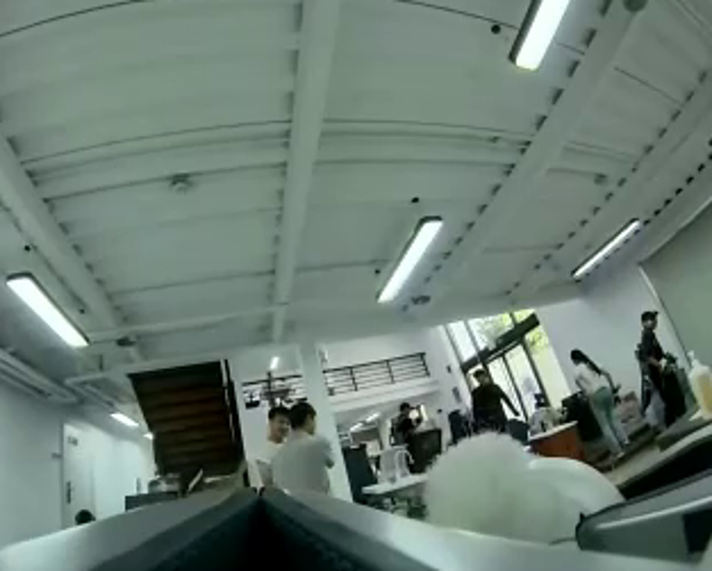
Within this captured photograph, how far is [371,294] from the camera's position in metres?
4.29

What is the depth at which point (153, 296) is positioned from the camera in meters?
2.86

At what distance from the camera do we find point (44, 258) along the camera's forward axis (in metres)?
1.92

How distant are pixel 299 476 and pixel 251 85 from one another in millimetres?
2329

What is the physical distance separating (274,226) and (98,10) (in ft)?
6.09

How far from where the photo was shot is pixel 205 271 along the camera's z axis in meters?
2.83

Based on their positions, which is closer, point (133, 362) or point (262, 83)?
point (262, 83)

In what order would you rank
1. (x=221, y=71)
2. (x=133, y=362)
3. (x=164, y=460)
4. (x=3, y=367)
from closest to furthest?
(x=221, y=71)
(x=3, y=367)
(x=133, y=362)
(x=164, y=460)

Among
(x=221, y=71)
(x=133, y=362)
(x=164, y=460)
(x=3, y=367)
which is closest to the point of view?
(x=221, y=71)

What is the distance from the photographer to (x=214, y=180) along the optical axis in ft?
6.78

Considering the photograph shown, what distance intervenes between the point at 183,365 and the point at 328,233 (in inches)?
97.96

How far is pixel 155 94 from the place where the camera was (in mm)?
1447

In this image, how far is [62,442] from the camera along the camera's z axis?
338.4 cm

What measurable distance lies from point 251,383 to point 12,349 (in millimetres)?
3144

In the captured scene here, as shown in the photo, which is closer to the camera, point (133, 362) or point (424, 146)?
point (424, 146)

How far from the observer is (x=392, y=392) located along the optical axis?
6710 millimetres

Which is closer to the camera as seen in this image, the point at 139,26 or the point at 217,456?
the point at 139,26

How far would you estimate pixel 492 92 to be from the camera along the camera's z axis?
2206mm

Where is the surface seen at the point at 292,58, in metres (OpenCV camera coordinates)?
(-0.265, -1.177, 1.607)

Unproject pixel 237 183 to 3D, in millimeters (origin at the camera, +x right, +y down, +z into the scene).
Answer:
(-756, -698, 2158)

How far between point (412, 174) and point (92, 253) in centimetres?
254.8

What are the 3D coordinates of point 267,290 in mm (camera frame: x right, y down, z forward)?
(-893, 41, 3427)

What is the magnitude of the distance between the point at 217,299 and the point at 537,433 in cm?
497.9
